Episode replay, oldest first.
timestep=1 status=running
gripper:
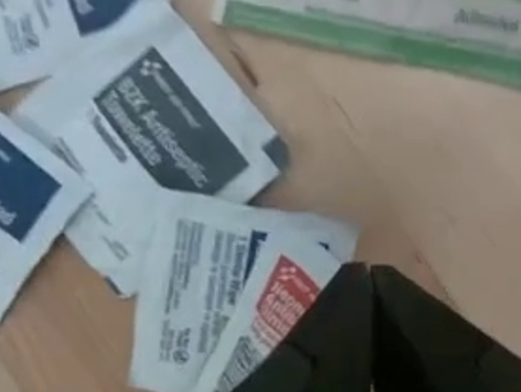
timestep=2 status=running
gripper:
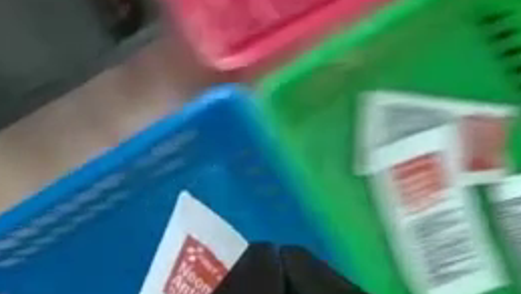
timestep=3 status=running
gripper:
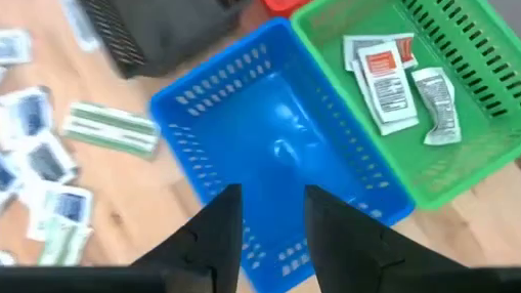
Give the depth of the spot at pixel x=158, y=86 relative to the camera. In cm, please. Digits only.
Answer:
28.8
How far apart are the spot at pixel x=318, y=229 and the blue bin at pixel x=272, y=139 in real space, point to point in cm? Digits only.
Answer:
18.5
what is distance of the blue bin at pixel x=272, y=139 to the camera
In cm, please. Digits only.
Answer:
27.4
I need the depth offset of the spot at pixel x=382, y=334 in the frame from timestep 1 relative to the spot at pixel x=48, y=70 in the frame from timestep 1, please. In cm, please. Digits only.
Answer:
-7.0
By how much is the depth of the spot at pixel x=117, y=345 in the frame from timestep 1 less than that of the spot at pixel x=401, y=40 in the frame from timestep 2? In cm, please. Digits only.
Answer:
7.7
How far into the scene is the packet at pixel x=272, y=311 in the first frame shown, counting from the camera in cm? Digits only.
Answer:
14.8
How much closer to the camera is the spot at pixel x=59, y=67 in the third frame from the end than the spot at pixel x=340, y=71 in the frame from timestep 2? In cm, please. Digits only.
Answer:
7.2
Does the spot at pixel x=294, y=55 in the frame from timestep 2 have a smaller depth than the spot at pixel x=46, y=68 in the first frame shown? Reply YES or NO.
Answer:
NO
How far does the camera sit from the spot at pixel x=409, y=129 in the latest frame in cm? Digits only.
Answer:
26.8
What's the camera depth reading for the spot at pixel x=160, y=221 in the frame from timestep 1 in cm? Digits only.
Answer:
14.9
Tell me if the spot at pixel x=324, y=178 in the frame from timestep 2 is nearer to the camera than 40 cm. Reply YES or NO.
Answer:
YES
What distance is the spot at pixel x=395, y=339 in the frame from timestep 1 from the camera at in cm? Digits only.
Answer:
8.0
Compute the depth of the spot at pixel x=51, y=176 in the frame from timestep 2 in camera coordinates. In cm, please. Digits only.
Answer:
23.2
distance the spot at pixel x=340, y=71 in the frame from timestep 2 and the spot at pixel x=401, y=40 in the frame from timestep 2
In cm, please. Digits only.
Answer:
2.6
